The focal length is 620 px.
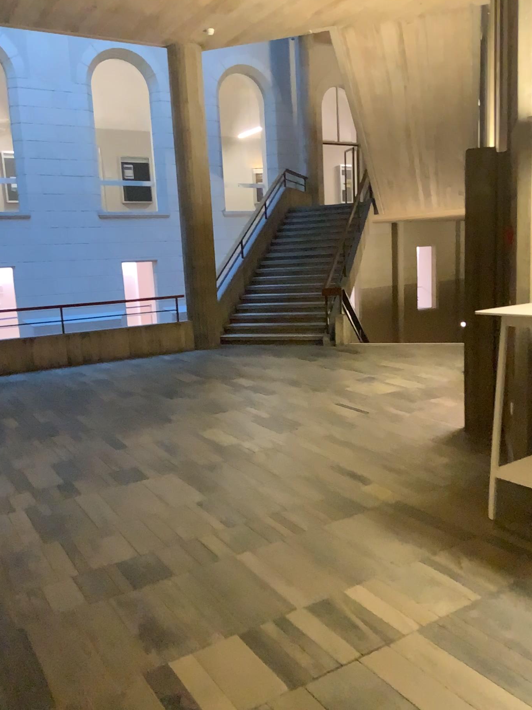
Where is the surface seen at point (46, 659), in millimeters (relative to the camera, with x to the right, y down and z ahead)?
(-857, 1189, 2439)

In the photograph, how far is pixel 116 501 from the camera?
3962mm

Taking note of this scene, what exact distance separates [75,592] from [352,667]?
1.36 meters

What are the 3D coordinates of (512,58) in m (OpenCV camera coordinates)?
(1.47, -1.76, 3.65)

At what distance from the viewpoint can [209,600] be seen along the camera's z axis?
2.80 m

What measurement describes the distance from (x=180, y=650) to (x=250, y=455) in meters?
2.34

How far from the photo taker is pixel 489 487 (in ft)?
11.4

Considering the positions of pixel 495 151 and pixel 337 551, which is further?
pixel 495 151

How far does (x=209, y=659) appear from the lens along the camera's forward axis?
239cm

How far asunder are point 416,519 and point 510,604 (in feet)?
2.93

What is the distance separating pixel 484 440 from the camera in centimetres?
476

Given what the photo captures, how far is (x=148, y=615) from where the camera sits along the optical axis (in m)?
2.70

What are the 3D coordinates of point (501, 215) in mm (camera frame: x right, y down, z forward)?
(1617, -954, 4233)

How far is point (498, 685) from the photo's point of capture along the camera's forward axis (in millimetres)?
2185

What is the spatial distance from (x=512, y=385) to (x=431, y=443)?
1280 mm

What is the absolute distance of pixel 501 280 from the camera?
4.52m

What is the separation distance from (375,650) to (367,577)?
21.6 inches

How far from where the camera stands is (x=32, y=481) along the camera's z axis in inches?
173

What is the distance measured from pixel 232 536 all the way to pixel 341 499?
794 mm
